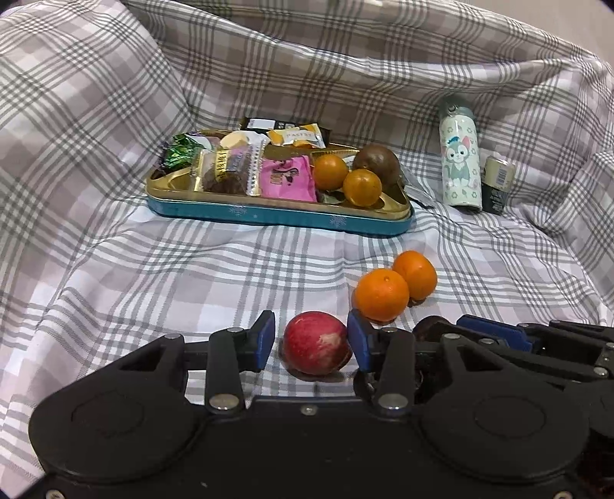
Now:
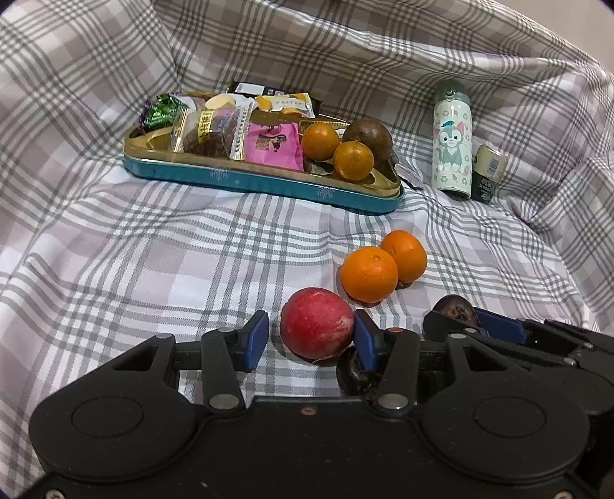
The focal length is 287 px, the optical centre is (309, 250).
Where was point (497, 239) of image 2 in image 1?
[510, 248]
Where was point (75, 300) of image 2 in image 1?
[110, 330]
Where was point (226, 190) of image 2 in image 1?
[246, 224]
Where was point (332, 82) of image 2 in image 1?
[340, 110]
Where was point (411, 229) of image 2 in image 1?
[422, 248]
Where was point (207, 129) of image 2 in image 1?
[224, 169]
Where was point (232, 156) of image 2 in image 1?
[249, 192]
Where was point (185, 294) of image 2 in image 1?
[212, 322]
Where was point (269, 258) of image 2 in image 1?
[288, 286]
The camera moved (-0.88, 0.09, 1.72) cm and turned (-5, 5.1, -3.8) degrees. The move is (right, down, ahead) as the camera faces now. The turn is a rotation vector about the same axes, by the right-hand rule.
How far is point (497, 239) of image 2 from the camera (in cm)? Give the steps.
Match in image 1: (510, 248)
Lens distortion: too large to triangulate
Depth ~ 33.3 cm
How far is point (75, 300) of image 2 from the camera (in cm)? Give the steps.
Match in image 1: (110, 330)
Lens distortion: too large to triangulate
Depth ~ 13.5 cm
